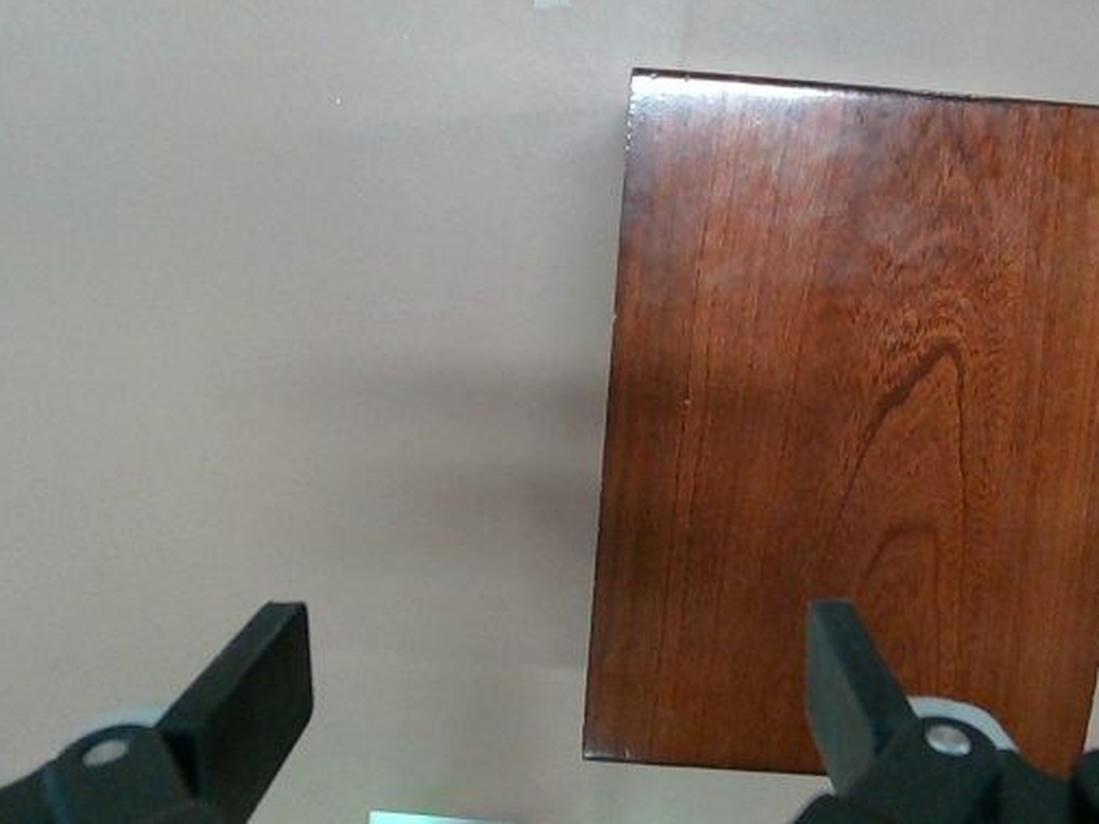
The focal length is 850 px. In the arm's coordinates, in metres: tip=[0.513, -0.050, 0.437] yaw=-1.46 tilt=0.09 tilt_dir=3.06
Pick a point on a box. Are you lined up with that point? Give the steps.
Box: pixel (890, 410)
Where the gripper would land: (609, 286)
Offset right in the image ≈ 0.136 m
Offset up in the image ≈ -0.030 m
Image right, in the arm's axes = (cos(yaw), sin(yaw)) = (cos(-1.46), sin(-1.46)) = (0.111, -0.994)
Image up, in the arm's axes = (-sin(yaw), cos(yaw)) = (0.994, 0.111)
Move = offset right · image right + offset up · image up = 0.136 · (0.111, -0.994) + (-0.030) · (0.994, 0.111) = (-0.015, -0.139) m
New position = tip + move = (0.513, -0.050) + (-0.015, -0.139) = (0.498, -0.189) m
Distance to move = √((-0.015)² + (-0.139)²) = 0.140 m
Lined up (within 0.02 m)? 0.140 ≥ 0.02, so no
